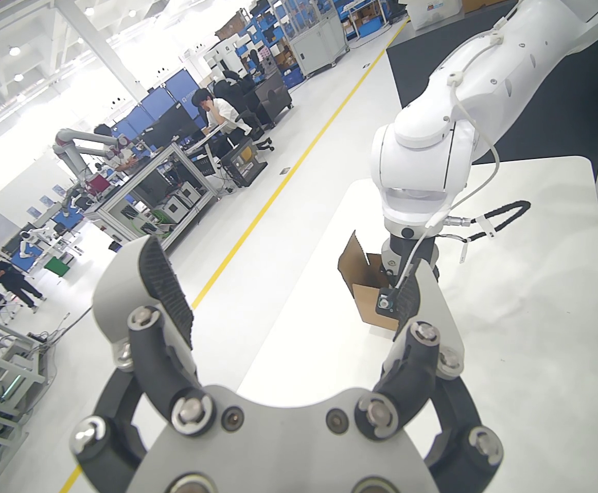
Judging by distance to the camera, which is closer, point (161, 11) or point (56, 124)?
point (56, 124)

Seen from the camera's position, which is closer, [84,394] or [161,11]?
[84,394]

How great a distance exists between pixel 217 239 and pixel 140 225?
3.214 ft

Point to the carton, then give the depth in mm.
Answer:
[367, 295], 415 mm

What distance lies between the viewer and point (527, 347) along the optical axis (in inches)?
14.65

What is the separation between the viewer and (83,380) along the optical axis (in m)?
2.135

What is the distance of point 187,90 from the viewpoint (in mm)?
6774

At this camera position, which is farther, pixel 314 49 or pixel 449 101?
pixel 314 49

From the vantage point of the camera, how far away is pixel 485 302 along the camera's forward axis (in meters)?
0.446

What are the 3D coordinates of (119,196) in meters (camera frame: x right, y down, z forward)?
(-1.942, -0.543, 2.491)

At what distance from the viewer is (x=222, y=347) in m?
1.605

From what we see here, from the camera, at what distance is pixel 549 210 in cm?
48.7

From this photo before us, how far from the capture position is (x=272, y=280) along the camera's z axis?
1.793 metres

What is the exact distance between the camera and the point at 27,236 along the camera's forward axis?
545.5 centimetres

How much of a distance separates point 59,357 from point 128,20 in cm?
841.1

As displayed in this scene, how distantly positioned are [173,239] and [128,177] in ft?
3.199

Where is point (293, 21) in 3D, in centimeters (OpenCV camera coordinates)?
(-11.8, -490.8, 513.4)

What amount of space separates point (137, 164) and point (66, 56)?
612.3cm
